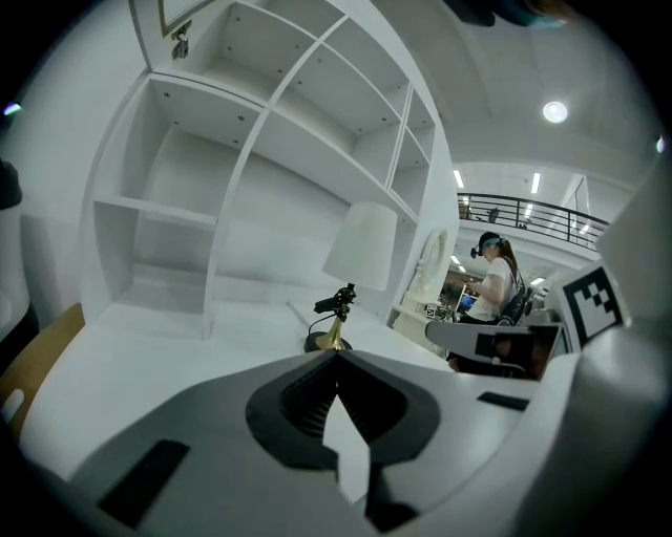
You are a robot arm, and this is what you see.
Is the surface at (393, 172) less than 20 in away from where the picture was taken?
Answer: Nope.
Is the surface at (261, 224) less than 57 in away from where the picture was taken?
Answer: Yep.
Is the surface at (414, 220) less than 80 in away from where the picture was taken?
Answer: Yep.
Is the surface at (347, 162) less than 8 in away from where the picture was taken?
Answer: Nope.
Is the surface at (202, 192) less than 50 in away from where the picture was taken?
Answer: Yep.
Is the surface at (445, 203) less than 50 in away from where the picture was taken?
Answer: Nope.
